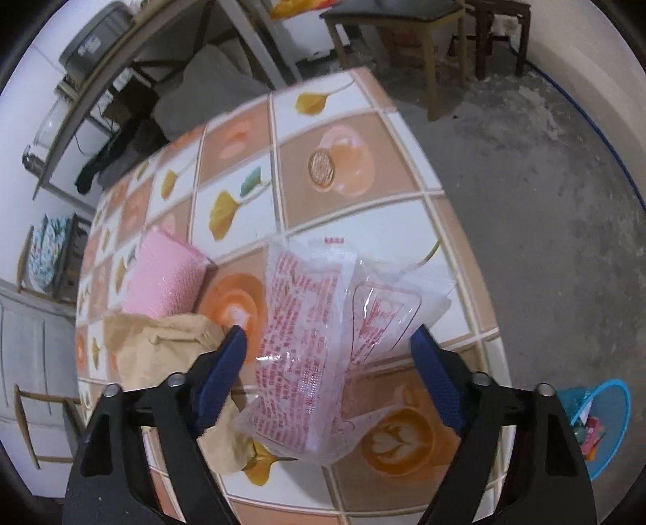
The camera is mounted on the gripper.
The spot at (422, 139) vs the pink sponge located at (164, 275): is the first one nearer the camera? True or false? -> False.
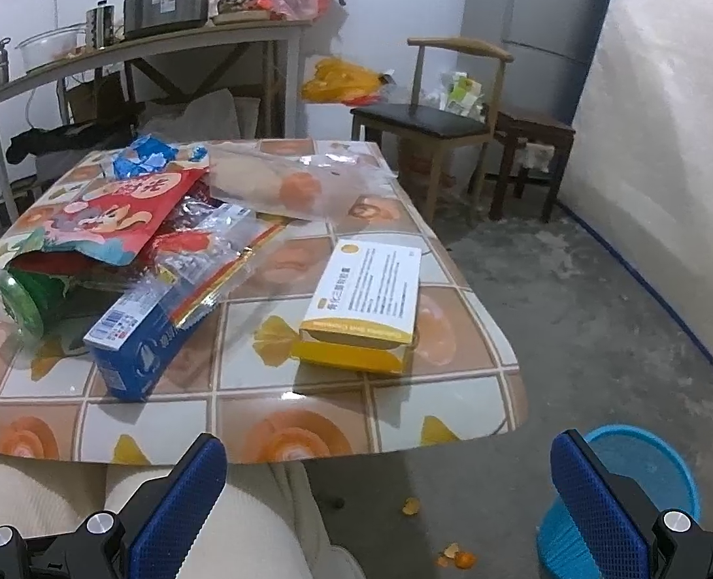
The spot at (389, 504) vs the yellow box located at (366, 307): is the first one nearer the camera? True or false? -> False.
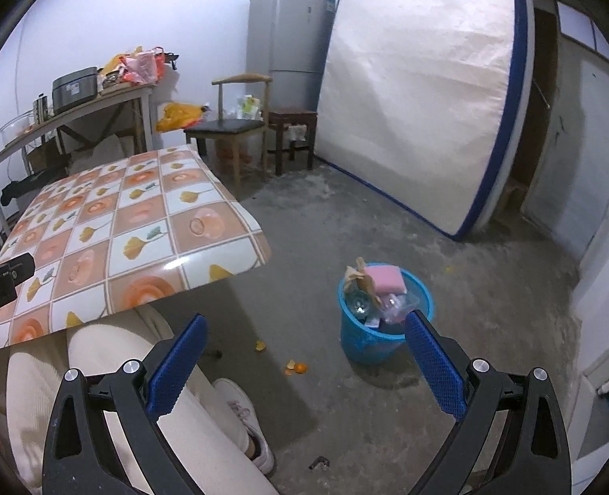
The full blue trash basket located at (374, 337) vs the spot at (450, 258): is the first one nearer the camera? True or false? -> True.
